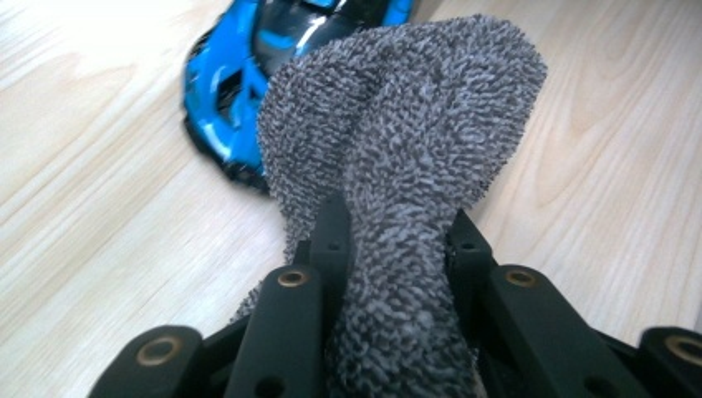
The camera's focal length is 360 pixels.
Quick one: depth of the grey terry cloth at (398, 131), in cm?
The photo places the grey terry cloth at (398, 131) at a depth of 7.8 centimetres.
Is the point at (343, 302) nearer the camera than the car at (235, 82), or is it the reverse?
When the point at (343, 302) and the car at (235, 82) are compared by distance to the camera, the closer is the point at (343, 302).
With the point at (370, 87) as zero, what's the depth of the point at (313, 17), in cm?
The distance from the camera to the point at (313, 17) exceeds that to the point at (370, 87) by 4.6 centimetres.
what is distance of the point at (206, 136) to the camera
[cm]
The range from the camera to the point at (206, 136) is 12.5 centimetres.
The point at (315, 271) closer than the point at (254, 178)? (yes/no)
yes
